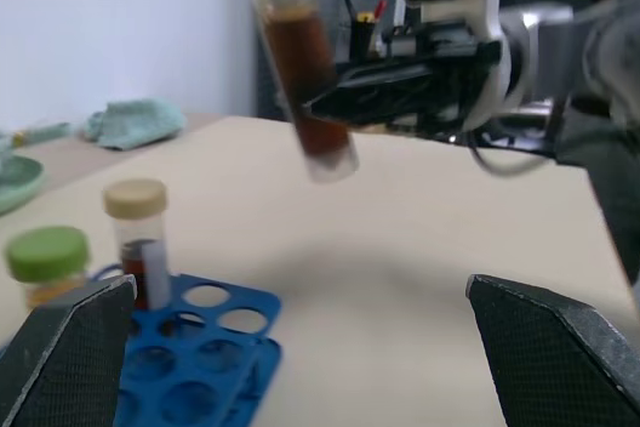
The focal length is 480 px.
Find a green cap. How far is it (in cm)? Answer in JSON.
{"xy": [41, 255], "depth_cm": 19.8}
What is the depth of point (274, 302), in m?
0.296
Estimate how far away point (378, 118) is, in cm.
26.8
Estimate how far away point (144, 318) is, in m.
0.279
